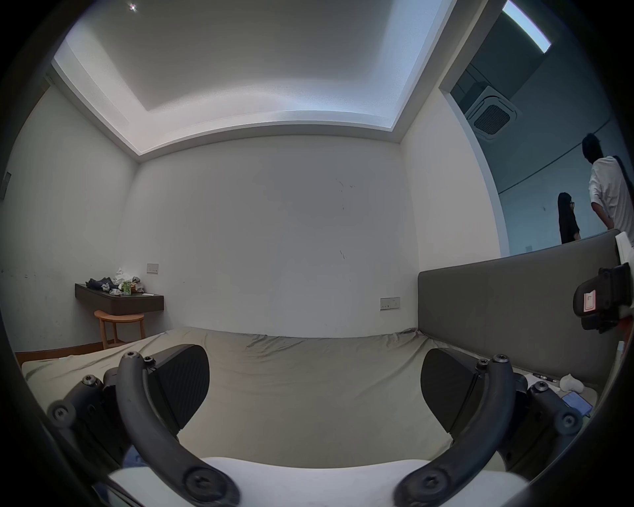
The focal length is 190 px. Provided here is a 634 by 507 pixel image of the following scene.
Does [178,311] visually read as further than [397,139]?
No

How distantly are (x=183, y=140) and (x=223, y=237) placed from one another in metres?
1.277

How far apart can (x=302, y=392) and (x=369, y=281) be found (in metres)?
1.012

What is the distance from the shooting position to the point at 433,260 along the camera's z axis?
126.1 centimetres

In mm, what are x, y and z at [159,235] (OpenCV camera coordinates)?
(-1544, -183, 1414)

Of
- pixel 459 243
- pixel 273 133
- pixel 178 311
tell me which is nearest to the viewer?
pixel 459 243

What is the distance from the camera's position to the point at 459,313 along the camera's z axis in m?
0.865

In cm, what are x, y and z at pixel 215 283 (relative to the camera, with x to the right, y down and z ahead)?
(-82.9, 23.8, 137.8)

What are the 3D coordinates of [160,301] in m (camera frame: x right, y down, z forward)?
(-1.432, 0.426, 1.290)

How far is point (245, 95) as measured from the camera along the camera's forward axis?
1.386 metres

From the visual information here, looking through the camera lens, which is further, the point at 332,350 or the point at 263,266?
the point at 263,266

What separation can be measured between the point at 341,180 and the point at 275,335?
140.6 centimetres

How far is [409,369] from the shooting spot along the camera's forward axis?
71.1 centimetres

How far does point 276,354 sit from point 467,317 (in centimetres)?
111.6

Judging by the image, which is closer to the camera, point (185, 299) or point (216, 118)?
point (185, 299)

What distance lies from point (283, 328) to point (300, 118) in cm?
194.9

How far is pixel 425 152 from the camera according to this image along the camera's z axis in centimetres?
125.5

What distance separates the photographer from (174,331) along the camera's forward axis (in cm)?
109.6

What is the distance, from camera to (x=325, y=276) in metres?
1.423

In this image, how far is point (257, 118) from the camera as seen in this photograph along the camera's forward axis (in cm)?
155.2

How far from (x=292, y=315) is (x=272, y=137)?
1.664 m

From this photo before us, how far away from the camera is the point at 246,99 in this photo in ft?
4.726

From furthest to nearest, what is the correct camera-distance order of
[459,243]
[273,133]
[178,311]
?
1. [273,133]
2. [178,311]
3. [459,243]
